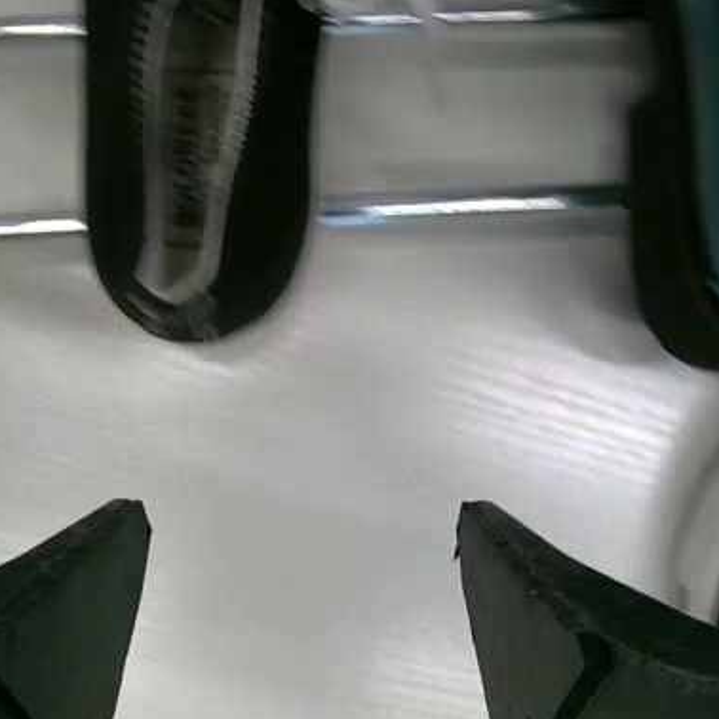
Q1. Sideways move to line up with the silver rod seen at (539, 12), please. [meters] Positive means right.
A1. 0.070

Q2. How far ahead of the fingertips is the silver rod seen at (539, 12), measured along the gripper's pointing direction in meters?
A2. 0.161

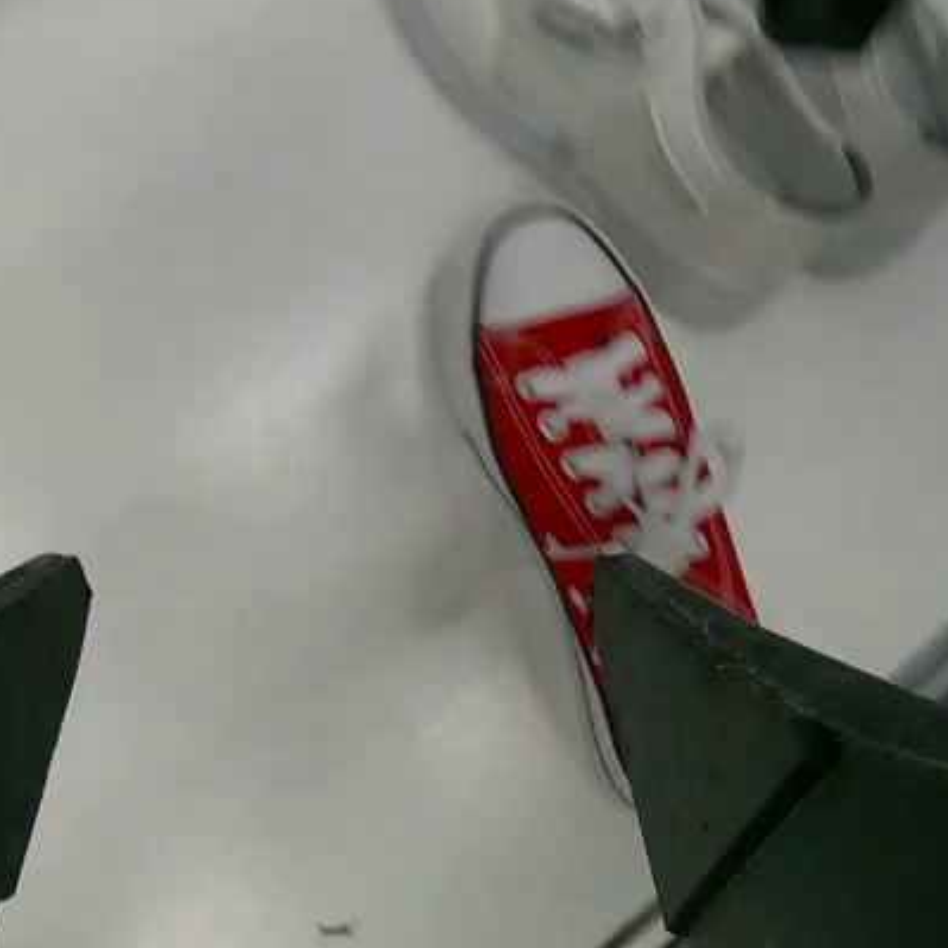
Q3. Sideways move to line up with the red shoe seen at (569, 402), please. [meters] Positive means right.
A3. 0.076

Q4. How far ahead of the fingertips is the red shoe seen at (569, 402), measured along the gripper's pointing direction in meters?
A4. 0.145

